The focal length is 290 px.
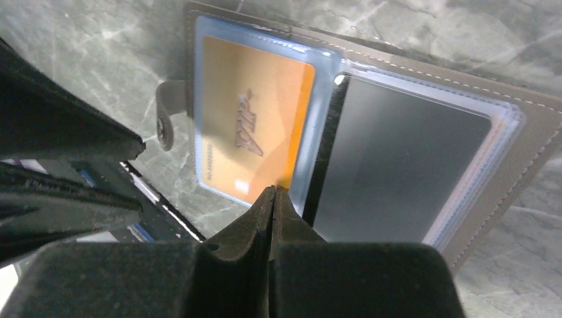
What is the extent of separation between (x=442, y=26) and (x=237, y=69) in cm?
8.2

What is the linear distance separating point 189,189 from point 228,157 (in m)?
0.071

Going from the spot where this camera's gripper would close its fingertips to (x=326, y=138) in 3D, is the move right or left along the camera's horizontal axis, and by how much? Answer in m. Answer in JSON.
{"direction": "right", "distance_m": 0.023}

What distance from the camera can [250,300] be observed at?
2.29 inches

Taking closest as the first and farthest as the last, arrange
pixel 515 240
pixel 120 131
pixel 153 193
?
1. pixel 515 240
2. pixel 120 131
3. pixel 153 193

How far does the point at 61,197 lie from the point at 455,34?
0.145m

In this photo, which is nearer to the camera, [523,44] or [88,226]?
[523,44]

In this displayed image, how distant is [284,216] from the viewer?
0.100 m

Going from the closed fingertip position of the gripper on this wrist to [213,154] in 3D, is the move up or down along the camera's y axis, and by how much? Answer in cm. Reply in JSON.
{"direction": "up", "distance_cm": 2.0}

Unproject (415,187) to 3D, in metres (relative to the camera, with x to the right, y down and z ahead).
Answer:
(0.054, 0.012, 0.119)

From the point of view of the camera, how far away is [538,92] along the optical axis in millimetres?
91

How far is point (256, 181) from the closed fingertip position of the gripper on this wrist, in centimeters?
1.3

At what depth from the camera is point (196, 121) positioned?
0.156 meters

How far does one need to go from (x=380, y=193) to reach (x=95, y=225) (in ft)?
0.391

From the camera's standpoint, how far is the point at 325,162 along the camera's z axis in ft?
0.433

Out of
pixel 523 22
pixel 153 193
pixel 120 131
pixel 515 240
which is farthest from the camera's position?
pixel 153 193

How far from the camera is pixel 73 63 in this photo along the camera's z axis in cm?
21.8

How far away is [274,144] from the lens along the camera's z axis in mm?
139

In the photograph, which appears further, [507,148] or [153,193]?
[153,193]

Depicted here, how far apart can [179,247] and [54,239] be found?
0.373 ft

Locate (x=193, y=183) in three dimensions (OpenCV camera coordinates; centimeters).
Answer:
(-6.6, 1.8, 20.5)

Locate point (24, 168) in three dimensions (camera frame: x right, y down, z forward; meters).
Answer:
(-0.083, 0.003, 0.091)

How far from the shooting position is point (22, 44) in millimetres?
245

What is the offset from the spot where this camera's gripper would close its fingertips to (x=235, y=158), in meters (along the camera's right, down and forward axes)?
(-0.021, -0.018, 0.005)

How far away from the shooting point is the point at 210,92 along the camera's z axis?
143 mm

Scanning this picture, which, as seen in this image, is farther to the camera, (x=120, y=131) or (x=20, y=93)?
(x=120, y=131)

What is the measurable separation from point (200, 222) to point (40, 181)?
13.7 cm
